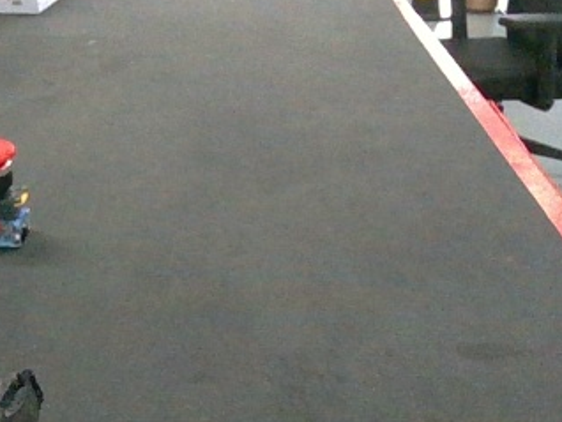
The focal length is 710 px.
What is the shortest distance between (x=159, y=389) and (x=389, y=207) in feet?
0.959

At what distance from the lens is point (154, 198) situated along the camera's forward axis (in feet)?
2.028

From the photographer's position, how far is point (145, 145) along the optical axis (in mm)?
726

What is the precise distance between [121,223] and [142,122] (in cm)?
23.3

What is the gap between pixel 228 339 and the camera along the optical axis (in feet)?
1.468

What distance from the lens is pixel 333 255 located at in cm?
54.6

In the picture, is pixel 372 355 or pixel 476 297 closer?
pixel 372 355

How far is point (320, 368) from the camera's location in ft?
1.405

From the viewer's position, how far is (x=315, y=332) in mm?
459

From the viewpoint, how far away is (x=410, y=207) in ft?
2.046

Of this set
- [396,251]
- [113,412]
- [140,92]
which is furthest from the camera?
[140,92]

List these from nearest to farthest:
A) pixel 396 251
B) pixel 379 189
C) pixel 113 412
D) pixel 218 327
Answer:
pixel 113 412 → pixel 218 327 → pixel 396 251 → pixel 379 189

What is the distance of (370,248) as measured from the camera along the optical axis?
0.557 m

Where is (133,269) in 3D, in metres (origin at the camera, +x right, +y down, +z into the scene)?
(-0.108, 0.043, 0.515)

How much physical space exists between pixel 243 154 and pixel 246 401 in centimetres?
35.3

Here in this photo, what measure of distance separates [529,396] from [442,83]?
0.581 m

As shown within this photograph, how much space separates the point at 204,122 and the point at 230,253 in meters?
0.280

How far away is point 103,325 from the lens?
456 millimetres

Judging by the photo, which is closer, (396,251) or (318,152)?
(396,251)

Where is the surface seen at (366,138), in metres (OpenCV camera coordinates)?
(0.090, -0.076, 0.759)

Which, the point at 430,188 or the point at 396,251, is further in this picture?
the point at 430,188

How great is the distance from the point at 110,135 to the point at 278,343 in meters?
0.387

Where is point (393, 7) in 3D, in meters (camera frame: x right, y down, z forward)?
(0.192, -0.351, 1.249)
